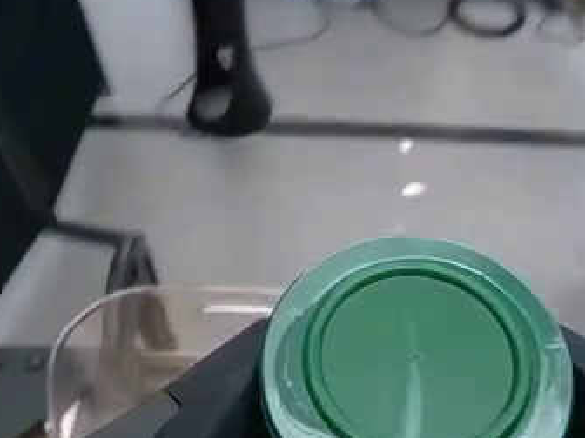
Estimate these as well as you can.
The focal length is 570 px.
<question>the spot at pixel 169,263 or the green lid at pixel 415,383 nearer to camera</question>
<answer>green lid at pixel 415,383</answer>
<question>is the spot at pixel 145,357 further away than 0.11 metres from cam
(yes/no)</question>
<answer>yes</answer>
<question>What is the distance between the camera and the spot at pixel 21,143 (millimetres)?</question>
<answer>1342</answer>
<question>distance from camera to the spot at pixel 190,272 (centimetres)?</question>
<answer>142.8</answer>
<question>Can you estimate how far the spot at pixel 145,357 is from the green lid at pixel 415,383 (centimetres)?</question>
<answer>21.4</answer>
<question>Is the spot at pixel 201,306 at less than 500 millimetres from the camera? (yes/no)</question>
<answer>yes</answer>
